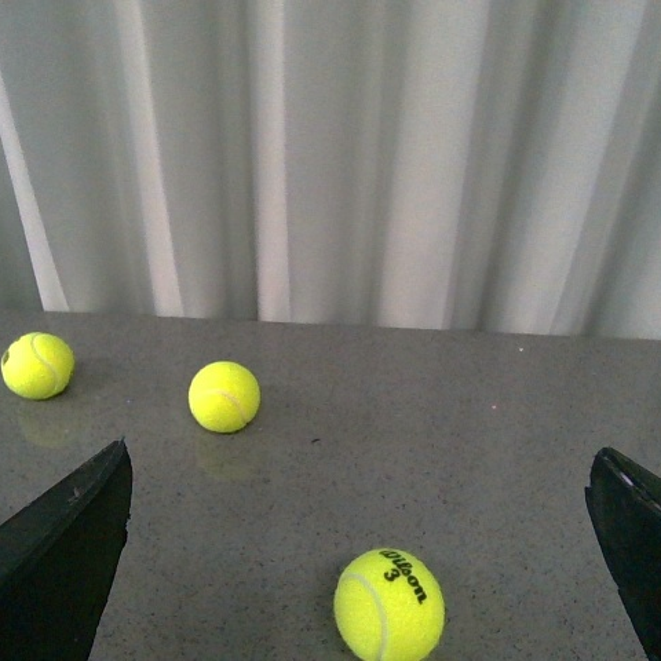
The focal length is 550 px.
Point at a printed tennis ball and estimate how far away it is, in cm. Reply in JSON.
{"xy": [390, 613], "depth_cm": 30.1}
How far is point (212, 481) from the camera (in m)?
0.47
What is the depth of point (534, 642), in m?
0.35
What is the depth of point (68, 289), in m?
0.73
